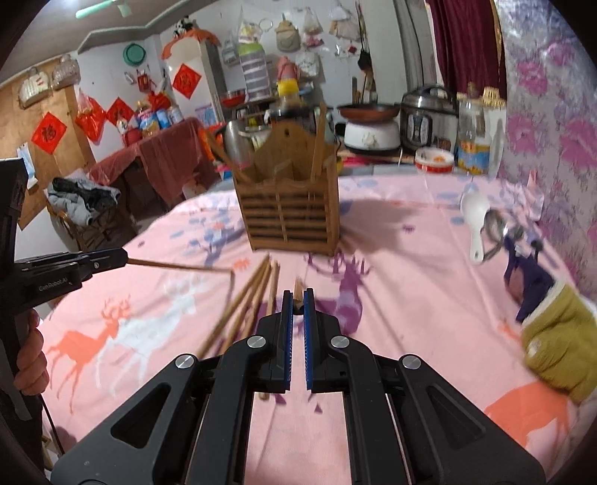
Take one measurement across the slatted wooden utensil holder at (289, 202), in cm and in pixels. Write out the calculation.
True size: about 20.0 cm
Opposite edges: (284, 121), (287, 250)
Size in pixels = sqrt((287 - 284)^2 + (250 - 121)^2) = 129 px
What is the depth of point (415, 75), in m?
1.484
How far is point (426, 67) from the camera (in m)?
1.398
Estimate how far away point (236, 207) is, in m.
0.560
